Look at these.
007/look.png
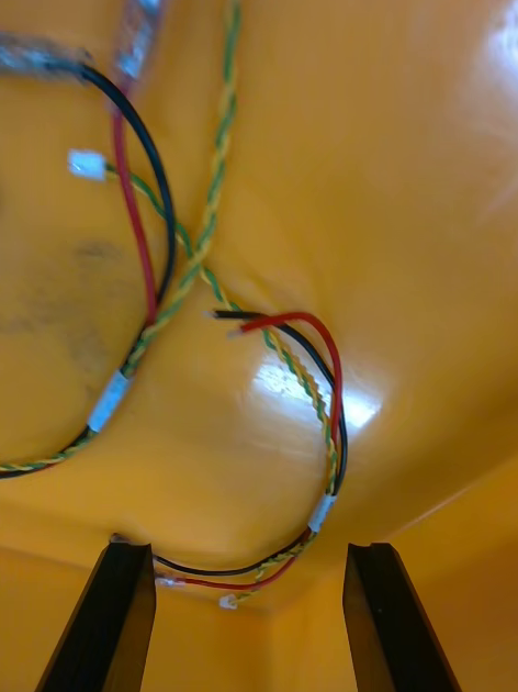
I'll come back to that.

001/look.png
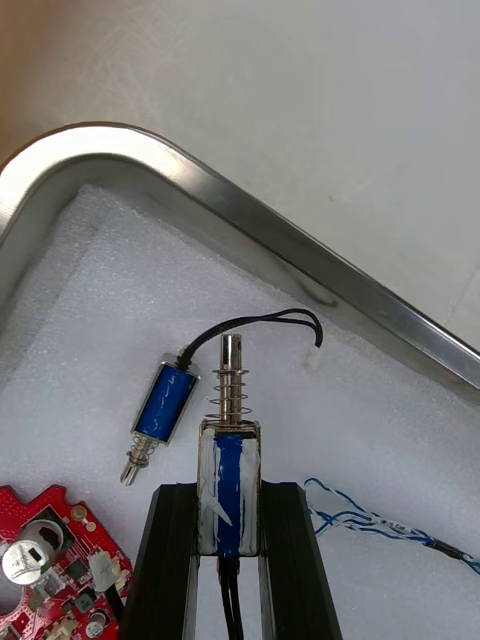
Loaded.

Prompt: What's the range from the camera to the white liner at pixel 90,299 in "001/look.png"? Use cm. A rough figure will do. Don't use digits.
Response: Fifteen centimetres.

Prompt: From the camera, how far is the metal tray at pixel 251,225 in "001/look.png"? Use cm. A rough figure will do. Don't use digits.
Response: Thirteen centimetres.

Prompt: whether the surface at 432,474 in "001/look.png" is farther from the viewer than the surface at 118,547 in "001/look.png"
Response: Yes.

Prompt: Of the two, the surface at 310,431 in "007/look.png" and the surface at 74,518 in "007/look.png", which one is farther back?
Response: The surface at 74,518 in "007/look.png".

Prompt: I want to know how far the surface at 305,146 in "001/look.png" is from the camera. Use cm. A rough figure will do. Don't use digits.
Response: Sixteen centimetres.

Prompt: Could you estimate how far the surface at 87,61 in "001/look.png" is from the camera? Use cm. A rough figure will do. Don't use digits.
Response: Fourteen centimetres.

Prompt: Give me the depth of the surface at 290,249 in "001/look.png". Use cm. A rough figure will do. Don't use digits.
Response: Thirteen centimetres.

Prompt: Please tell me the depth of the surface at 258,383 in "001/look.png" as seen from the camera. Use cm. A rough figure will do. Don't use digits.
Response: Sixteen centimetres.

